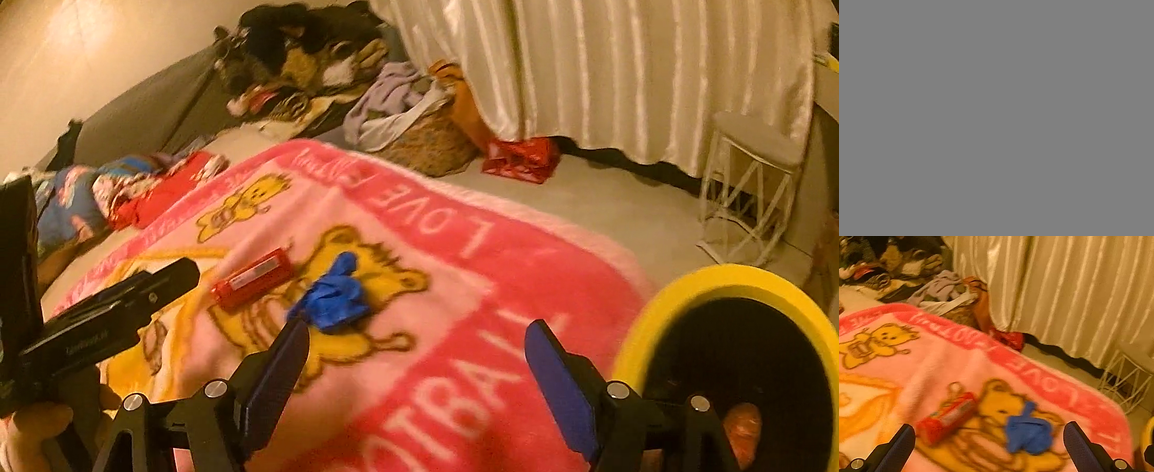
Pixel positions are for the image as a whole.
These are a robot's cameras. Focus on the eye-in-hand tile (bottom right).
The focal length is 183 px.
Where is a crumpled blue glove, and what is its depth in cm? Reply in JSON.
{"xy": [1028, 431], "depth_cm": 22.1}
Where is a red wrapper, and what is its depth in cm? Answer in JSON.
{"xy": [946, 418], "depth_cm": 21.1}
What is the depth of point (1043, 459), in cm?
21.7
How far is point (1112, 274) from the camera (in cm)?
90.7
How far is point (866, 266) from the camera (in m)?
1.008
